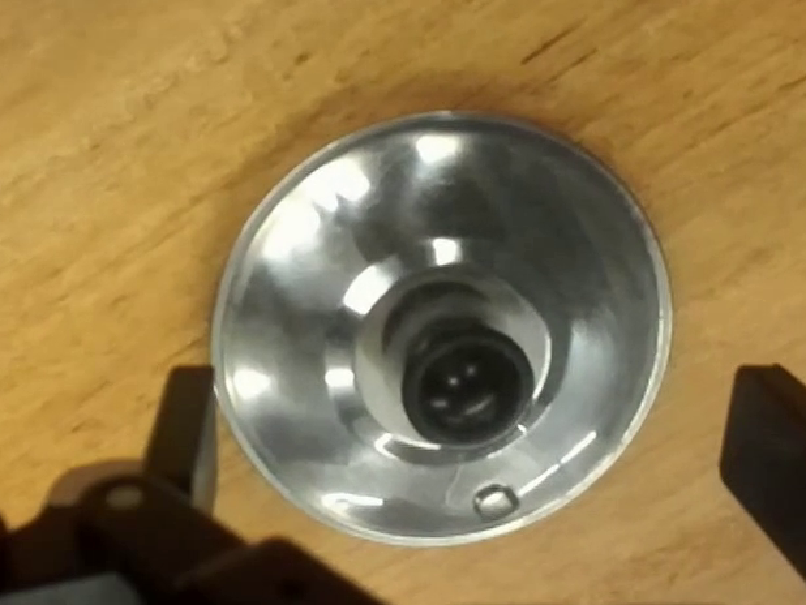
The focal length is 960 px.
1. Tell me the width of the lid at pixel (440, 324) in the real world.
9.5 cm
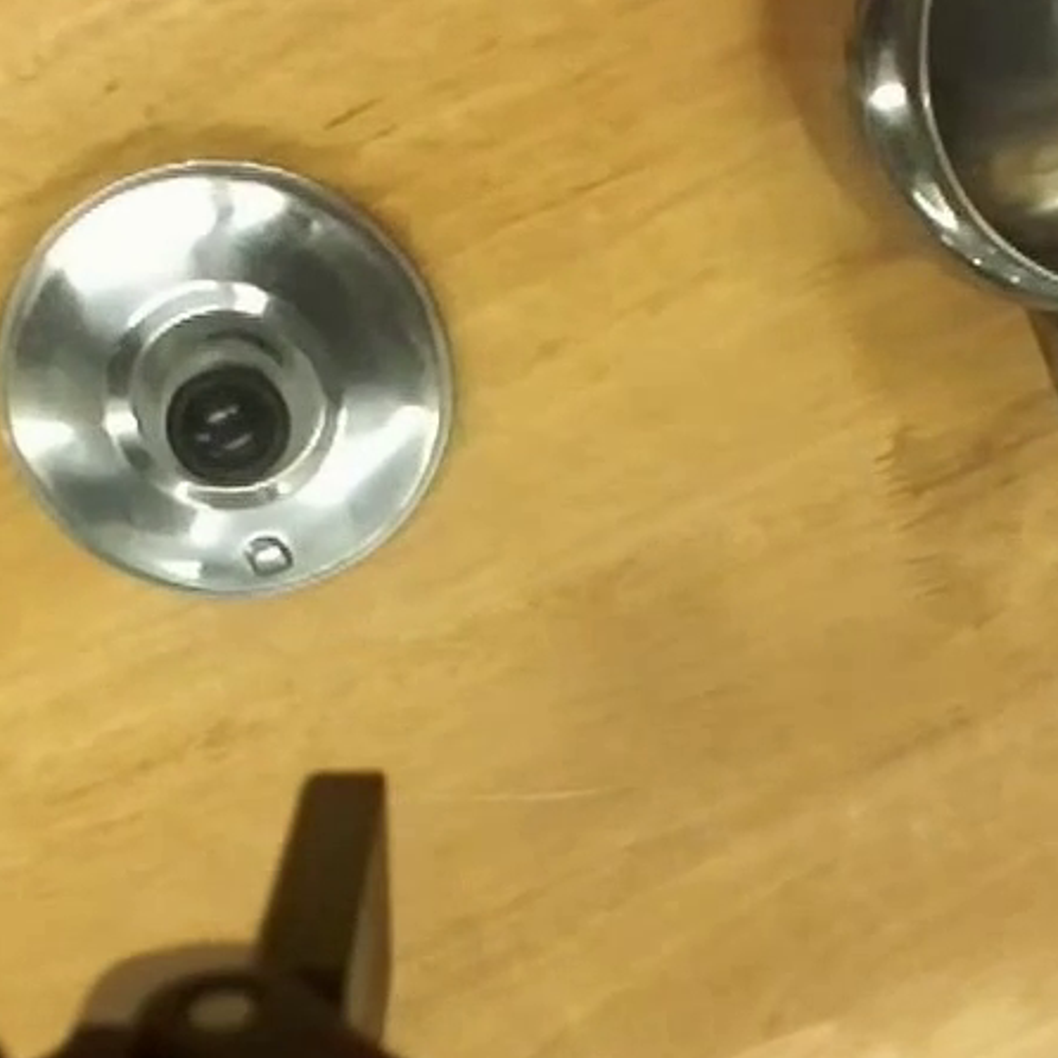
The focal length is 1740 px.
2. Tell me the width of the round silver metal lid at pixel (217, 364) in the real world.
9.3 cm
